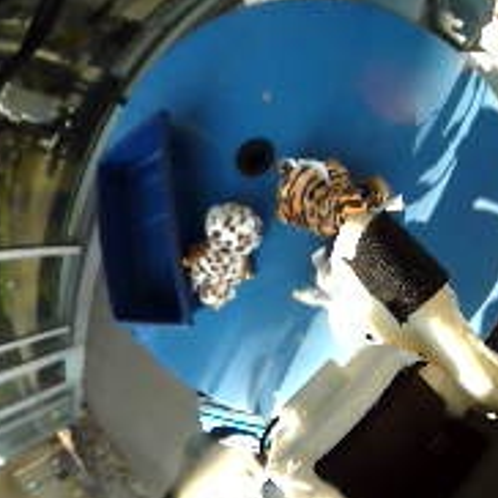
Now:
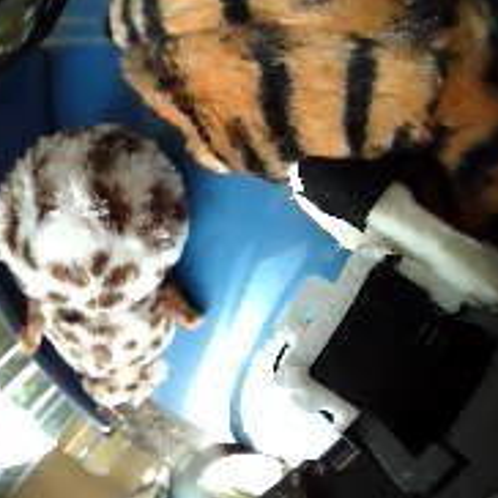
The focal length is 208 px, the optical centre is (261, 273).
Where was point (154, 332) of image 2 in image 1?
[241, 271]
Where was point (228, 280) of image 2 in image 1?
[268, 260]
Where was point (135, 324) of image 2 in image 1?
[240, 263]
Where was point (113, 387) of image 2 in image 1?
[215, 292]
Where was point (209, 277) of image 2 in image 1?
[261, 259]
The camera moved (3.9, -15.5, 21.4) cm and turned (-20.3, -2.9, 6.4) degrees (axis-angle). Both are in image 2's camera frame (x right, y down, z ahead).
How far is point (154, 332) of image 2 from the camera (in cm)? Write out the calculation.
In image 1: (241, 271)
Lens distortion: too large to triangulate
Depth by eye ≈ 11.1 cm
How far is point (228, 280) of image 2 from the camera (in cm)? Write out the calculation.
In image 1: (268, 260)
Lens distortion: small
Corrected for the turn = (268, 260) rotated by (20.3, 2.9, -6.4) degrees = (274, 179)
Shift in y = 179 - 280 = -101 px
Pixels from centre = 179 - 273 = -94 px
Depth = (focal length * move down - pixels from centre * move ahead) / shift = (208 * (-15.5) - (-94) * 21.4) / (-101) = (-3224 - (-2011.6)) / (-101) = -1212.4 / (-101) = 12.0 cm
